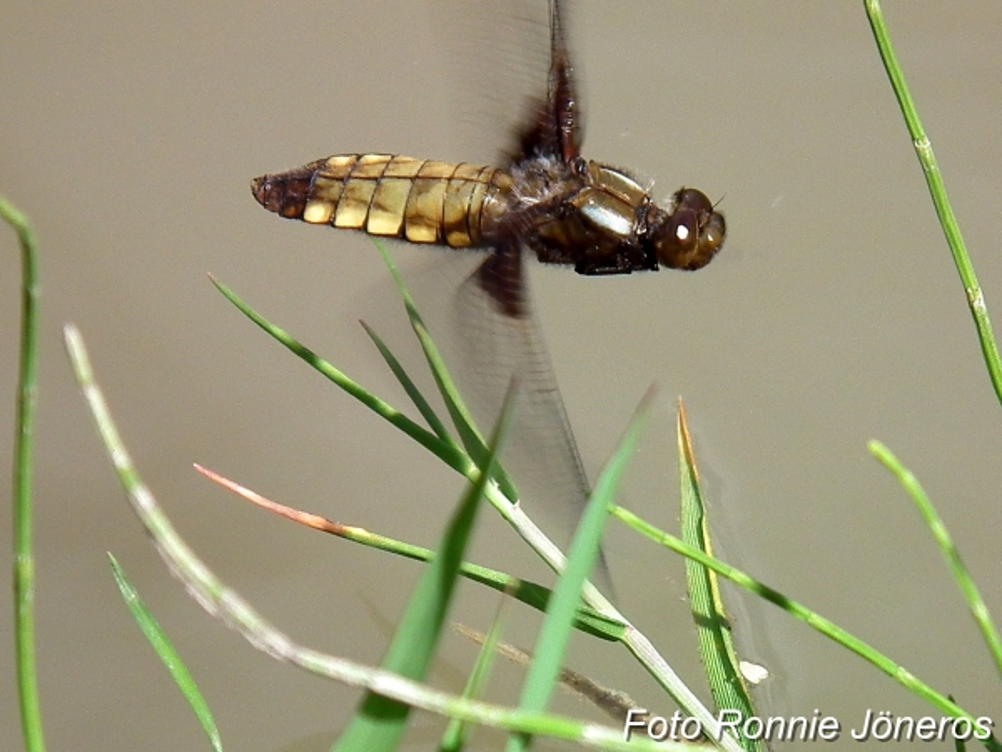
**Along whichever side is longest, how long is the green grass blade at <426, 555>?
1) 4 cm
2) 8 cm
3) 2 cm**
1

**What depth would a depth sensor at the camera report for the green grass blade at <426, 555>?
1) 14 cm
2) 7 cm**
1

